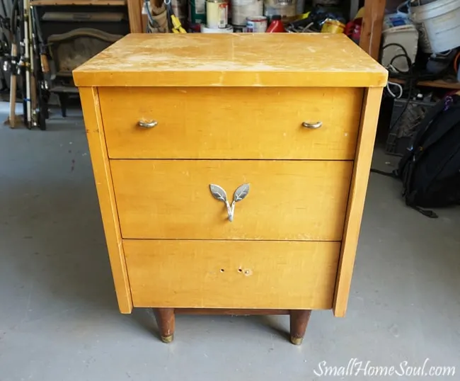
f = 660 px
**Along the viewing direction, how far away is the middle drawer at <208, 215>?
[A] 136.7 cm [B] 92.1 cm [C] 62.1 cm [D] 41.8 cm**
A

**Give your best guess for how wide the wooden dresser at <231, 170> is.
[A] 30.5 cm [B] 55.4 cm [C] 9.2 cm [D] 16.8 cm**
B

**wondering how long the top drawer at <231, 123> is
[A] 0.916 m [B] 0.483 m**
B

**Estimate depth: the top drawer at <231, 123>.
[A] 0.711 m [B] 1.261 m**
B

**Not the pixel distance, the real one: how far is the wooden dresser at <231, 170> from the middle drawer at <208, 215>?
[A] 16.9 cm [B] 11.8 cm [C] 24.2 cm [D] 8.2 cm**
B

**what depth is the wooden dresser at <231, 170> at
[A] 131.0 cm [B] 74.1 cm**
A

